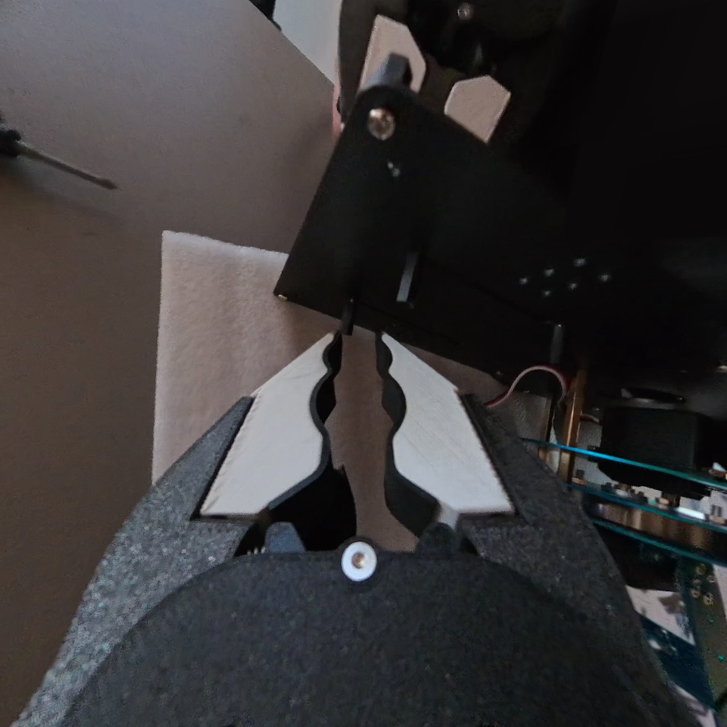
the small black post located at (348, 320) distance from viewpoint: 140 mm
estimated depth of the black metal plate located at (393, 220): 79 mm
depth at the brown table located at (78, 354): 122 mm
